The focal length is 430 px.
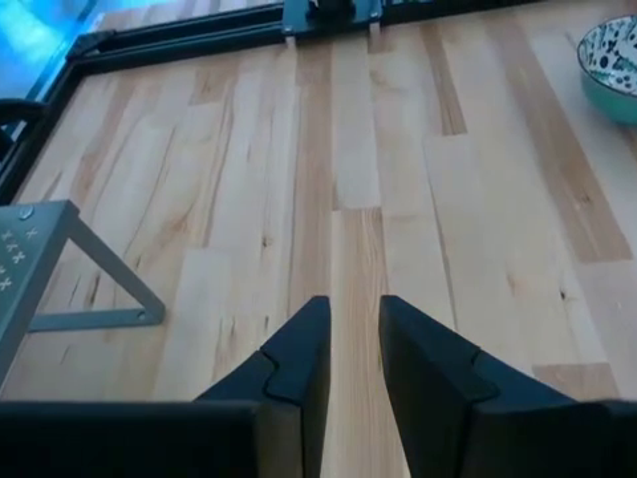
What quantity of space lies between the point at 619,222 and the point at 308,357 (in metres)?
0.346

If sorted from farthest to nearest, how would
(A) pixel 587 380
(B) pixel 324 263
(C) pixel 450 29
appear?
(C) pixel 450 29 > (B) pixel 324 263 > (A) pixel 587 380

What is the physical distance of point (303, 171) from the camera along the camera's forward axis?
0.419 metres

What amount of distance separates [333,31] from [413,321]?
524 millimetres

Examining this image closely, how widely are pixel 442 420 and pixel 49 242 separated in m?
0.233

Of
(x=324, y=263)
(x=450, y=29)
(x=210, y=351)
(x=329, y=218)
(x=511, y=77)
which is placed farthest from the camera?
(x=450, y=29)

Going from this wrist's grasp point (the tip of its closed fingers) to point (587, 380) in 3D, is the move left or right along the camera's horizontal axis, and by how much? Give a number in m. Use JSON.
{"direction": "right", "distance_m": 0.158}

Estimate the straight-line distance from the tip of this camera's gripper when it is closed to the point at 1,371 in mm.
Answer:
182

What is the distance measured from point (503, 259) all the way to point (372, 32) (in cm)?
34.9

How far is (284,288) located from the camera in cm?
34.4

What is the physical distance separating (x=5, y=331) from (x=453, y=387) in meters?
0.216

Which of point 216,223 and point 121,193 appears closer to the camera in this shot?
point 216,223

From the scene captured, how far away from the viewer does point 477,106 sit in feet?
1.408

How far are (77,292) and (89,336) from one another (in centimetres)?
5.0

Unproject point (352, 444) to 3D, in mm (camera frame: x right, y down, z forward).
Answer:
(21, 129, 268)

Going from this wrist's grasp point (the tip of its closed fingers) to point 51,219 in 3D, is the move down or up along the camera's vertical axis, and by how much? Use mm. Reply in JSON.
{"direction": "up", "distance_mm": 31}

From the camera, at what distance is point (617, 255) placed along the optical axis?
0.310 m

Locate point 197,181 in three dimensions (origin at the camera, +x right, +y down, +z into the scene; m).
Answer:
(-0.123, -0.059, 0.437)

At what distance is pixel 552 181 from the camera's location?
0.360 m

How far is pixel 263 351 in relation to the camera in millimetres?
75

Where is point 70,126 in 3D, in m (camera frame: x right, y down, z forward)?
(-0.313, -0.142, 0.541)

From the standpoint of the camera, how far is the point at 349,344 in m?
0.307

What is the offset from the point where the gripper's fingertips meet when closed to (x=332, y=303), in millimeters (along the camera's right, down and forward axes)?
(1, 29, 220)

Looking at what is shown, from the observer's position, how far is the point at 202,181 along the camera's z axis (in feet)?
1.431

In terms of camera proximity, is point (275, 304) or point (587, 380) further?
point (275, 304)

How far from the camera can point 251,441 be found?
1.40 inches

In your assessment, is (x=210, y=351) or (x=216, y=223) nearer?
(x=210, y=351)
